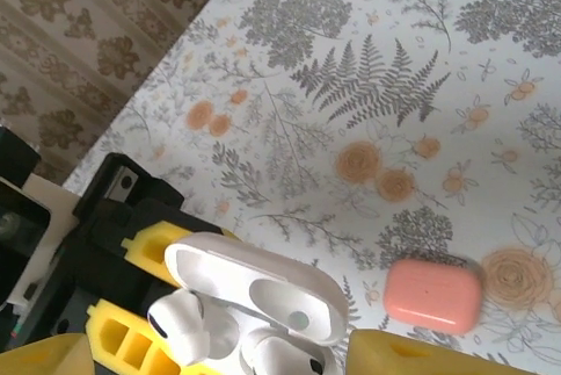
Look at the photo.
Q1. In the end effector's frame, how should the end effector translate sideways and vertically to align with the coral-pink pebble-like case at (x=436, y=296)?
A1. It's 5.8 in right and 4.8 in down in the gripper's frame.

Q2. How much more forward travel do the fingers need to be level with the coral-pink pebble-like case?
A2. About 6.5 in.

